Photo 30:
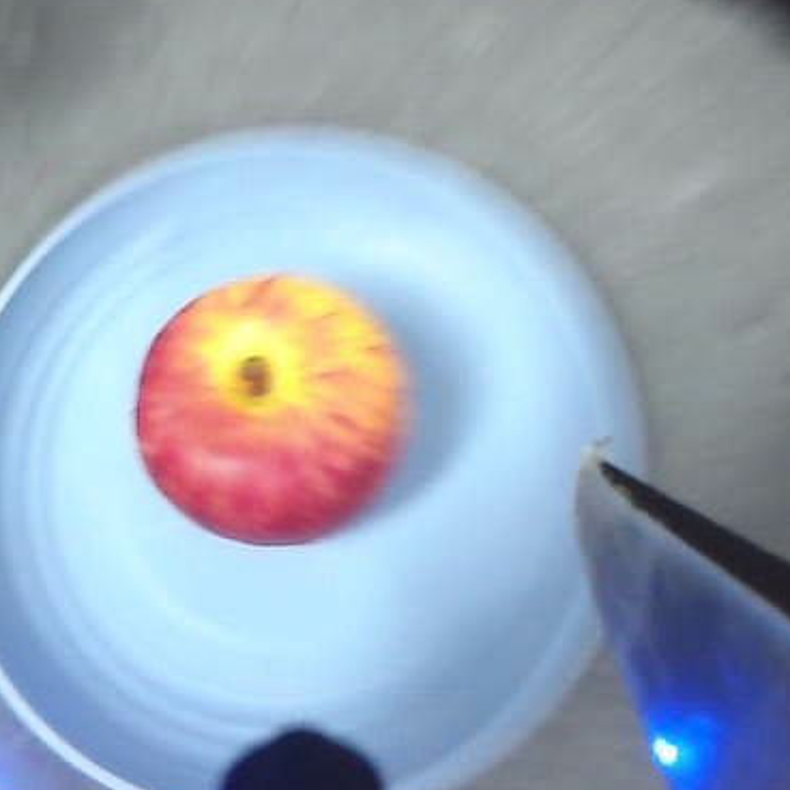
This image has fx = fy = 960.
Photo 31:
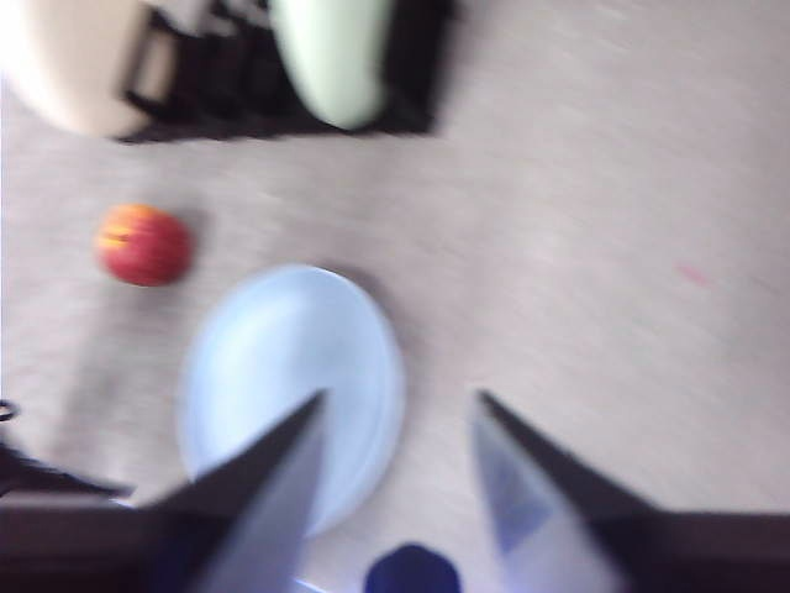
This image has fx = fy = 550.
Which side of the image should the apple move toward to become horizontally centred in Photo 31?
right
